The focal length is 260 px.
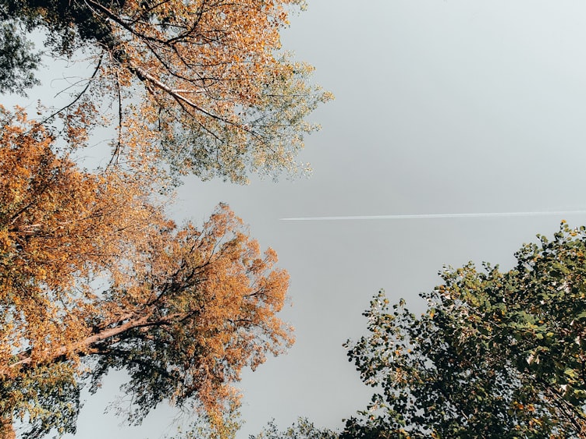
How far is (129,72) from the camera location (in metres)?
7.33

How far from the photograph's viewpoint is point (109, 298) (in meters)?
13.0

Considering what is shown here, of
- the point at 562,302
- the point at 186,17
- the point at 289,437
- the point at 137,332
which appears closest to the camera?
the point at 562,302

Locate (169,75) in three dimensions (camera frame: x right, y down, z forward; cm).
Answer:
(-411, -470, 822)

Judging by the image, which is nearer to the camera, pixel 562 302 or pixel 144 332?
pixel 562 302

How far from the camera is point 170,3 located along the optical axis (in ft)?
21.5

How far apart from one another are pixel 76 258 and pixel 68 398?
36.5 ft

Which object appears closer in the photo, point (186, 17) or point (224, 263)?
point (186, 17)

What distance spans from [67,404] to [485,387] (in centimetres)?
1530

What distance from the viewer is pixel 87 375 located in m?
13.3

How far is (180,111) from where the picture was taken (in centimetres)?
1040

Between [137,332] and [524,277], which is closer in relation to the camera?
[524,277]

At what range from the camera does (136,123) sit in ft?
25.0

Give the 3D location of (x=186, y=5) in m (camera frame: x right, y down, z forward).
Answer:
(-2.85, -5.60, 6.64)

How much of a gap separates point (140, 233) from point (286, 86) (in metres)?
7.74

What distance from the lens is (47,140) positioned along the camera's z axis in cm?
636

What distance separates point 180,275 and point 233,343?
4.58 m

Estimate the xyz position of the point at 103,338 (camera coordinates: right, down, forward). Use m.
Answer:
(-8.14, 5.00, 10.42)

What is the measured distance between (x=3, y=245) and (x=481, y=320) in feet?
31.3

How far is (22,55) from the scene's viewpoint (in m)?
9.88

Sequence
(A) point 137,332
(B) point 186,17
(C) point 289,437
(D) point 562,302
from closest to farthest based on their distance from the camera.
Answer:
(D) point 562,302, (B) point 186,17, (C) point 289,437, (A) point 137,332

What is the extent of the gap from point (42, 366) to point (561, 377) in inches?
511

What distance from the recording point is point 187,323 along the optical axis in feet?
41.0
